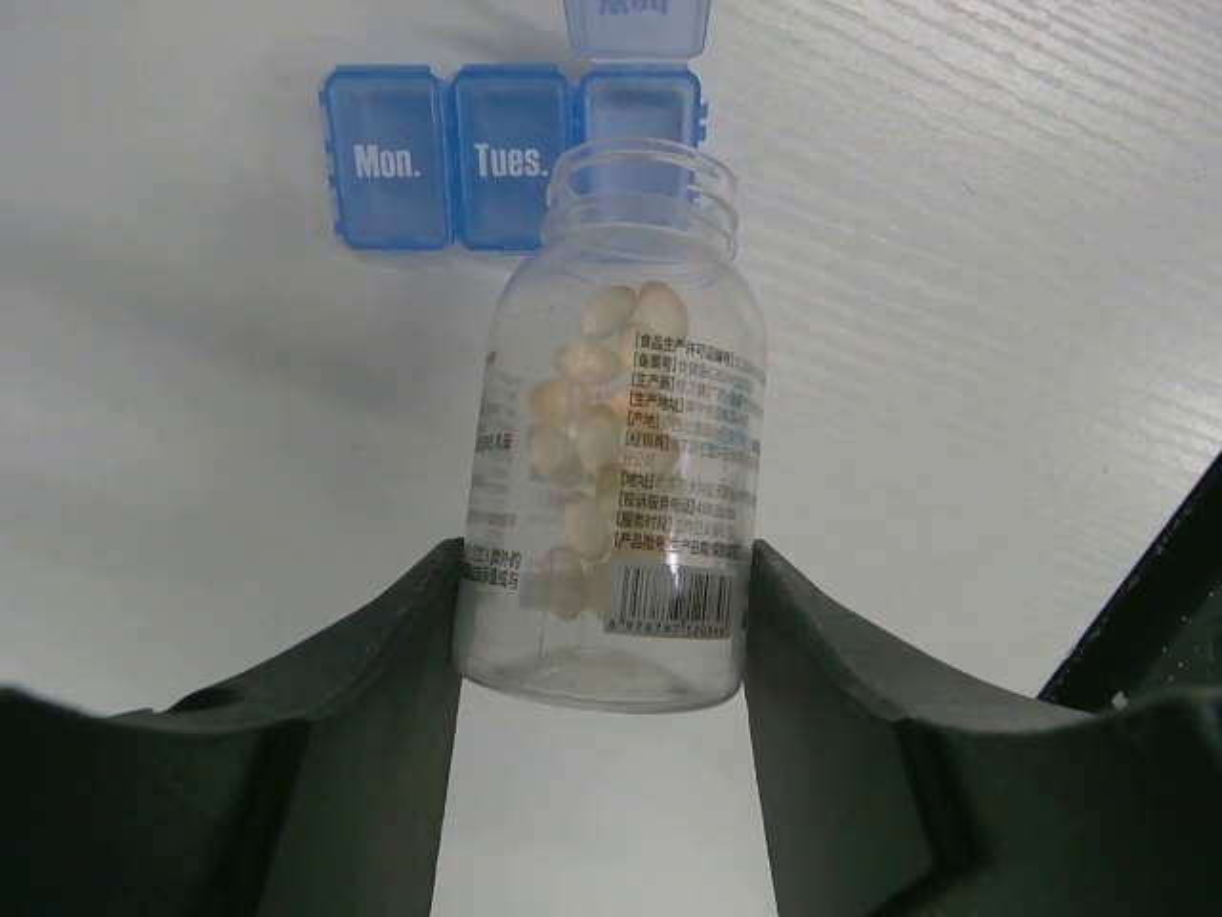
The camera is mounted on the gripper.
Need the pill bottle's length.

~9.2 cm.

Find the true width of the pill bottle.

~4.6 cm.

